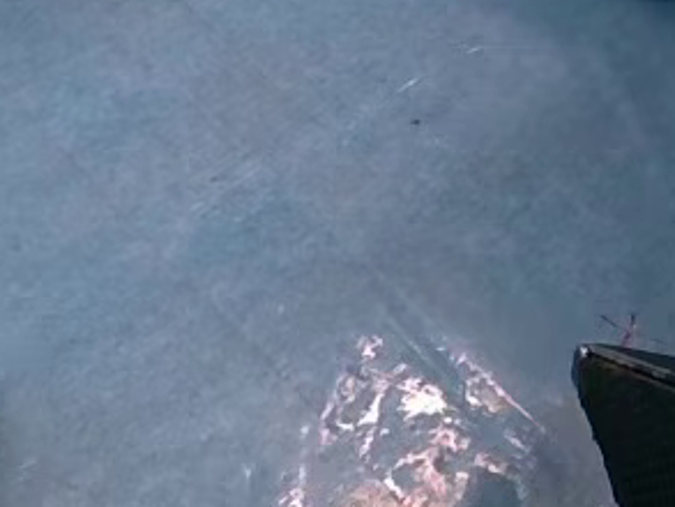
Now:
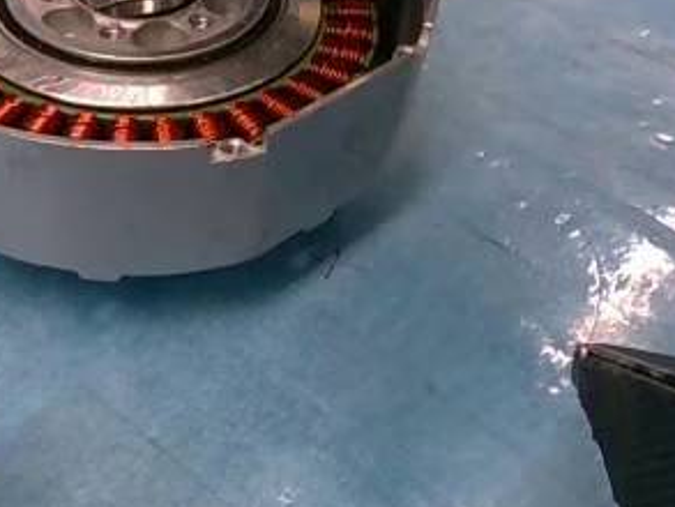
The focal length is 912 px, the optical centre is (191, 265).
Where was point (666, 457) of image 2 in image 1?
on the gripper
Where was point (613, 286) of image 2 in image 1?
out of view
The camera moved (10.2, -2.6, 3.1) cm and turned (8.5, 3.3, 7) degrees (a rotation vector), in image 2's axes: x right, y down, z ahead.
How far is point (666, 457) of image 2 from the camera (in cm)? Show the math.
In image 1: it moves with the camera, so can't triangulate
Depth ≈ 8.5 cm
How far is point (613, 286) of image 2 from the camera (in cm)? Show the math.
In image 1: out of view, so can't triangulate
Depth ≈ 14.4 cm
